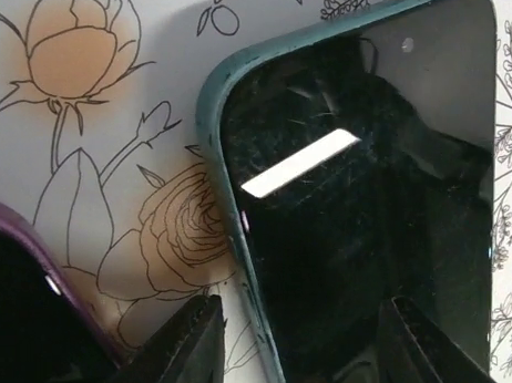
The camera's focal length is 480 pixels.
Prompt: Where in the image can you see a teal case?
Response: (210,122)

